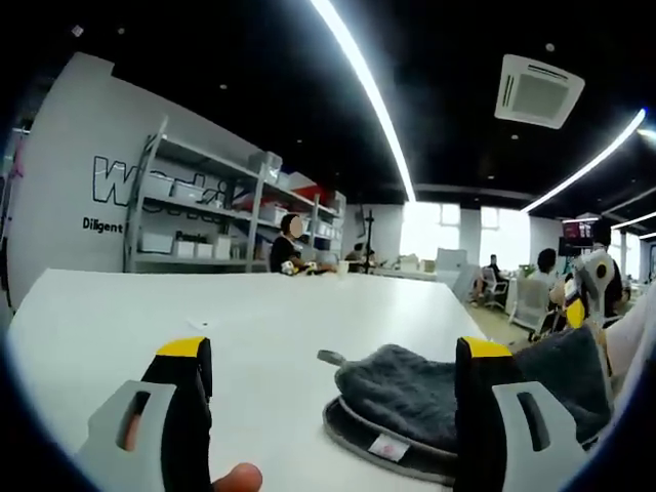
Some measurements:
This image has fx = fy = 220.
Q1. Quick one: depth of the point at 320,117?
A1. 2.72 meters.

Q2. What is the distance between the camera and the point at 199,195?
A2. 2.12 meters.

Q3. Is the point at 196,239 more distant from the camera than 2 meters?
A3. Yes.

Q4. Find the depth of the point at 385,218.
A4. 6.32 meters.

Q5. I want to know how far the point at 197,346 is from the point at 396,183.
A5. 5.41 meters.

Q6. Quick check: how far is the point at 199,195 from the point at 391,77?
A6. 2.57 meters.

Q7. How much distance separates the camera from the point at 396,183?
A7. 5.00 meters.

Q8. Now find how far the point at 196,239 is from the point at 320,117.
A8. 2.38 meters.

